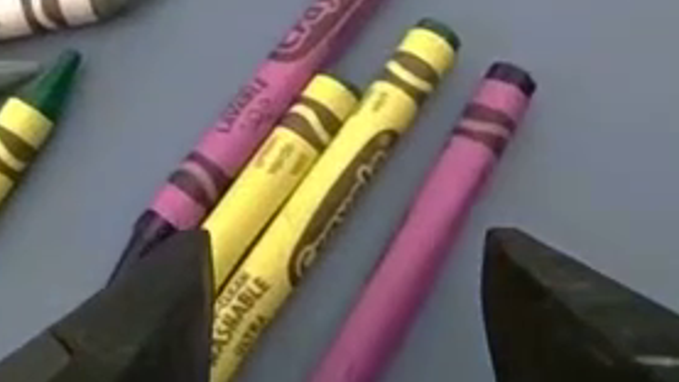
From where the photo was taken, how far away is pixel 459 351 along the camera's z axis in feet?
0.40

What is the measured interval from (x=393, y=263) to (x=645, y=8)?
6.2cm

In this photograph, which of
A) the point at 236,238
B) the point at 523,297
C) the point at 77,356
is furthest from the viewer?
the point at 236,238

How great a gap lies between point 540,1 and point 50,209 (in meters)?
0.09

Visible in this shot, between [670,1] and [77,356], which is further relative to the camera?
[670,1]

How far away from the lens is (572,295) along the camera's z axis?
0.09 meters

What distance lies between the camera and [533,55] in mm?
134

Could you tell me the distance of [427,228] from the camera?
0.402 ft

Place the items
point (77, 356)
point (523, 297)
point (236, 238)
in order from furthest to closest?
point (236, 238)
point (523, 297)
point (77, 356)

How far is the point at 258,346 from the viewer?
0.12 metres

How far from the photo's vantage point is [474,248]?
0.12 m

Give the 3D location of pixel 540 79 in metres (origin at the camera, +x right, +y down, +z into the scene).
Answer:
(0.033, -0.018, 0.133)

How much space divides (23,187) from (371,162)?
0.06m

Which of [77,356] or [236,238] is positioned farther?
[236,238]

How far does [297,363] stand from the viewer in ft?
0.39

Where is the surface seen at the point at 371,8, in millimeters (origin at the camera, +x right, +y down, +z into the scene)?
(5, -31, 135)

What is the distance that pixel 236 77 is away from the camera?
13.3 centimetres

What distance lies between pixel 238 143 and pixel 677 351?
0.07m

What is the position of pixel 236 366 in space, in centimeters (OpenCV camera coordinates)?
(-1.5, 2.6, 11.9)

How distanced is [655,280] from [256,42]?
2.87 inches

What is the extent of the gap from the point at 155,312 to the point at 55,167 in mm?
61

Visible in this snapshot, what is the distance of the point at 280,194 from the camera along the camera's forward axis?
0.12m

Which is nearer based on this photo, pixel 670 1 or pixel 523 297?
pixel 523 297
